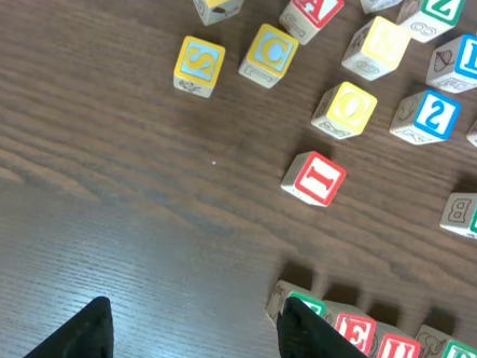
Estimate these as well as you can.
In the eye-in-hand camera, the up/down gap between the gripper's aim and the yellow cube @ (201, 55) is 0.052 m up.
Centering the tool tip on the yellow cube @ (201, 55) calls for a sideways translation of 0.006 m right.
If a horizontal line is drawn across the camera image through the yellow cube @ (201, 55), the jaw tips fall below it.
